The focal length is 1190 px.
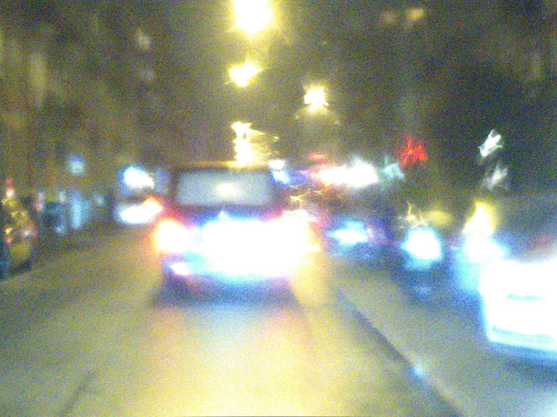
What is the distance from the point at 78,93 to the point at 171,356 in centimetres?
4563

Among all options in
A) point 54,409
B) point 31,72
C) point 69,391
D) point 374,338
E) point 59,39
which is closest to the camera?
point 54,409

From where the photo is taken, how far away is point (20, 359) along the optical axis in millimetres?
11105

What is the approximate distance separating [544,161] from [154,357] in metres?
36.0

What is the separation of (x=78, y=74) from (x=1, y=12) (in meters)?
13.8

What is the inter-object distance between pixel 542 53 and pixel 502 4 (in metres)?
8.02

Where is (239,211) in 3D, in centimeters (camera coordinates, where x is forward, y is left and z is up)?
(1677, 55, -5)

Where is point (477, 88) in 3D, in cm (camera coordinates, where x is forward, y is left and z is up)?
(4565, -760, 458)

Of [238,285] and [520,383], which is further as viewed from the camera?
[238,285]

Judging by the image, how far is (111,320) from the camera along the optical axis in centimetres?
1449

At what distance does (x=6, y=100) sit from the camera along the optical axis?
36061 millimetres

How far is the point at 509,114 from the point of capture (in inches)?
1767

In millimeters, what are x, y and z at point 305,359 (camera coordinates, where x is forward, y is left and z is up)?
(10976, -244, -1380)

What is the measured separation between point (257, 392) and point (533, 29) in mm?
40304

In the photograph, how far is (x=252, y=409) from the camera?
27.7ft

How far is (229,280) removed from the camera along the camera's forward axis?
55.1 ft

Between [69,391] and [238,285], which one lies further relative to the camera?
[238,285]

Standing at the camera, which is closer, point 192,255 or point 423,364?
point 423,364

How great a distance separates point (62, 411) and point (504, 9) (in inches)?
2003

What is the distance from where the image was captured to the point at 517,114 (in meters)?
44.8

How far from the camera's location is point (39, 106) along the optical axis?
4475 centimetres

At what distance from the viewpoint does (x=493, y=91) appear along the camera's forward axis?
45.4 meters

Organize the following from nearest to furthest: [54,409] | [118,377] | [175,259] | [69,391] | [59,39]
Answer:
[54,409], [69,391], [118,377], [175,259], [59,39]
